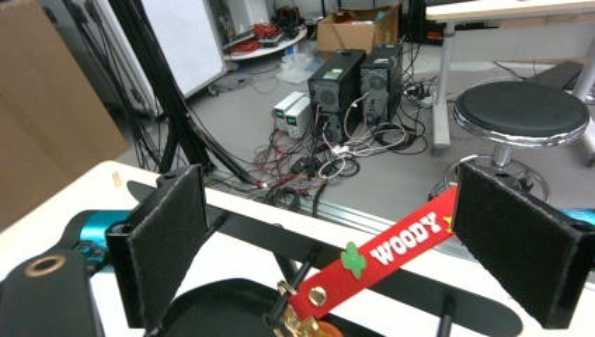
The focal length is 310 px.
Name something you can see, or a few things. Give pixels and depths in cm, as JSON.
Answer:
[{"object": "red strap", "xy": [392, 253], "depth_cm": 13.0}, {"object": "brass clasp", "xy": [295, 322], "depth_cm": 14.3}, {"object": "round stool", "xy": [524, 111], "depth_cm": 81.8}]

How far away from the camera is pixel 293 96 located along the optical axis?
1.774 m

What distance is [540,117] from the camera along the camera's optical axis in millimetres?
787

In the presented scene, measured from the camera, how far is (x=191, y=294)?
0.329 metres

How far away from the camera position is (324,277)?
0.134 meters

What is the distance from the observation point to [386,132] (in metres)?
1.598

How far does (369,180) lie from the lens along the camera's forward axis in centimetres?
136.1

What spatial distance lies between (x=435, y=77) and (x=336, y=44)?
828 mm

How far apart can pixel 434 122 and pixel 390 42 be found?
1168mm

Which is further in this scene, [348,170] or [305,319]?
[348,170]

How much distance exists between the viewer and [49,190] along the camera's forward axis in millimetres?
1603

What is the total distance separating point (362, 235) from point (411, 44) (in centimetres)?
248.2

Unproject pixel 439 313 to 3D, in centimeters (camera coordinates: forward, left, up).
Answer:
(13.1, -6.2, -6.3)

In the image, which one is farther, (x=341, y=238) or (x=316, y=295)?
(x=341, y=238)

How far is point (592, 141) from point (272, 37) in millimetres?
2236

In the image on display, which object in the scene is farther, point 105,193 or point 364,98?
point 364,98

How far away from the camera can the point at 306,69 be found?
242.5 cm

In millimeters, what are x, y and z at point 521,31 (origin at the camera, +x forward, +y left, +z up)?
(1341, -993, 604)
